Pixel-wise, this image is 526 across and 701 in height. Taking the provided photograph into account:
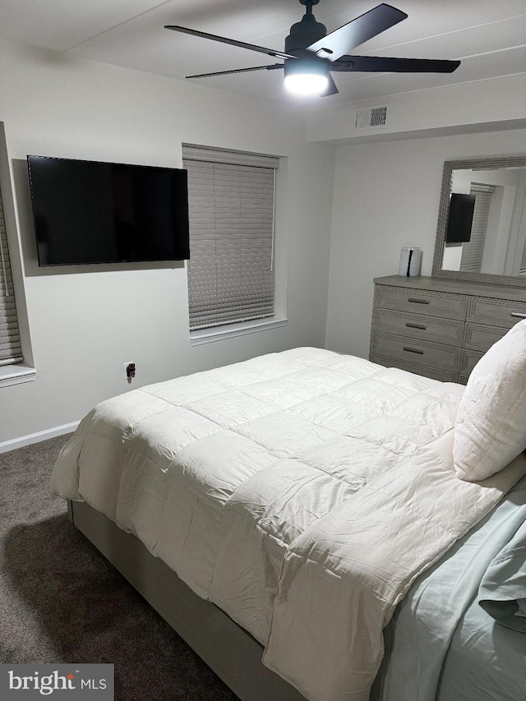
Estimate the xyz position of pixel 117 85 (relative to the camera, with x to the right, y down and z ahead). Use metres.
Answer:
(-0.97, -1.76, 3.23)

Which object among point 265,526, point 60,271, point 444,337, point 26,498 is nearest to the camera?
point 265,526

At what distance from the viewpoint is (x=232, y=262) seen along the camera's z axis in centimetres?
441

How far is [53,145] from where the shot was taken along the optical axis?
118 inches

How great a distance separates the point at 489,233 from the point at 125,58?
3.02m

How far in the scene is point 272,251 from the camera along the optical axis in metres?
4.74

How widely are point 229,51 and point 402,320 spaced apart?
2418mm

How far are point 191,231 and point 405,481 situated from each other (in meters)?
3.03

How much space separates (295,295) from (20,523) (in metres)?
3.21

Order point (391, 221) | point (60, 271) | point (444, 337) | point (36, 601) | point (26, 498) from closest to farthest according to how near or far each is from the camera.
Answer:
point (36, 601), point (26, 498), point (60, 271), point (444, 337), point (391, 221)

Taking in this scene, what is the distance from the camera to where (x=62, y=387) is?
3.36 metres

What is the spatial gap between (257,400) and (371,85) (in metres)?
2.71

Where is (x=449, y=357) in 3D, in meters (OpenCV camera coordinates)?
(1.51, 0.06, 3.91)

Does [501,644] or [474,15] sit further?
[474,15]

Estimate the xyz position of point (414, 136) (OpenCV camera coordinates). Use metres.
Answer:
(1.30, -1.83, 4.14)

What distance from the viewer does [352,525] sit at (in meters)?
1.34

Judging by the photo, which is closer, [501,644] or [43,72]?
[501,644]

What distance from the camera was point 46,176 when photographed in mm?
2938

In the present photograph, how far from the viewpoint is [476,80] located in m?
3.46

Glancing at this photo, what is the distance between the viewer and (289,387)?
245cm

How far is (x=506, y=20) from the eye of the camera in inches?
93.0

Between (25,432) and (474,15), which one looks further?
(25,432)

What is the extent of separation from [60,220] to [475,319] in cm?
304
